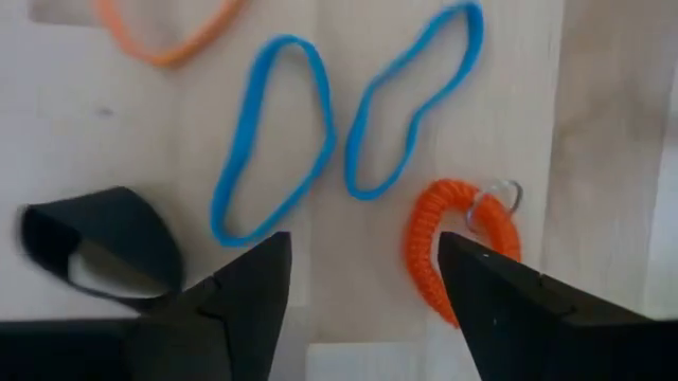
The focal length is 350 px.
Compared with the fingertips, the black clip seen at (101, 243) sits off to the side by 8 centimetres to the left.
